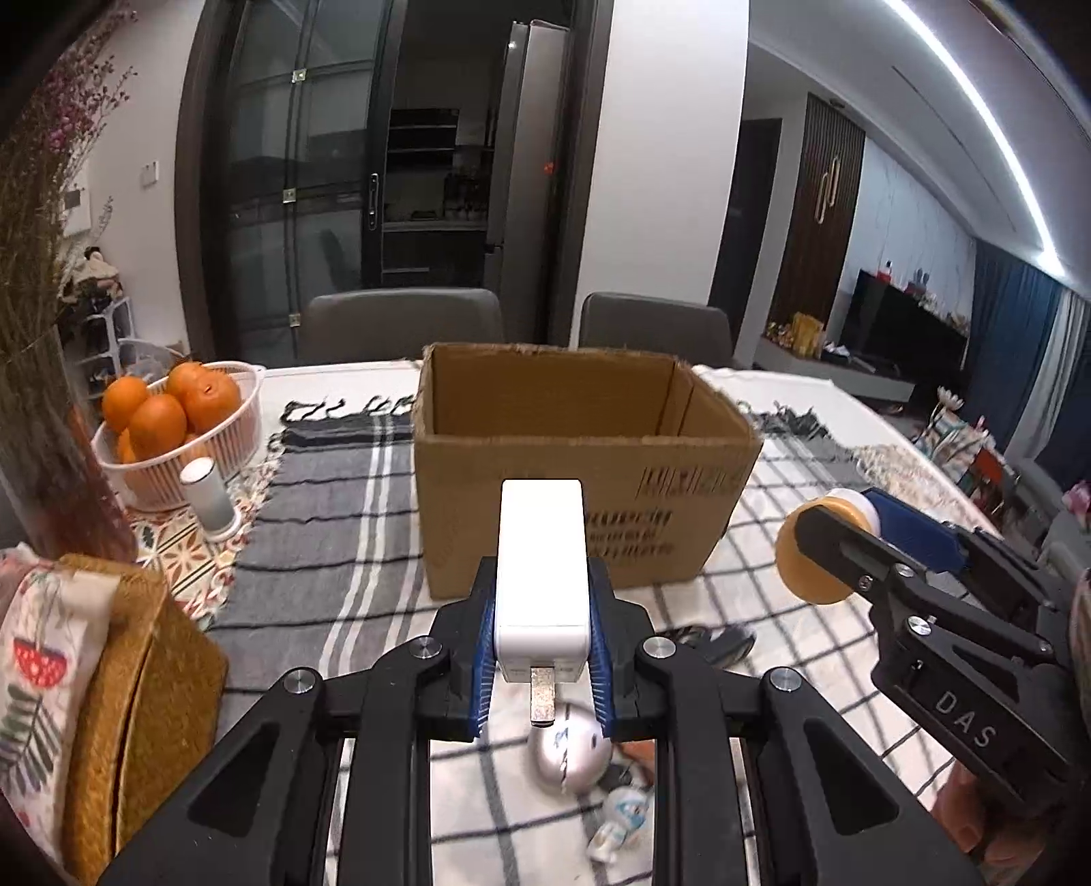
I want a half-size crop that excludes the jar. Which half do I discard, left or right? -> right
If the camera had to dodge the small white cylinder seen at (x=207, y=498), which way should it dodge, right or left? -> right
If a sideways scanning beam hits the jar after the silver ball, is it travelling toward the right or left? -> right
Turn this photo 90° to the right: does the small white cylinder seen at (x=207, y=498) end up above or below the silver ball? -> above
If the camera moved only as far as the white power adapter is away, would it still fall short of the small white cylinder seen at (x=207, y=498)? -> yes
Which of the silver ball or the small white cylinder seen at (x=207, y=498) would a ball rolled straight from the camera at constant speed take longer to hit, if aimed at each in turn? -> the small white cylinder
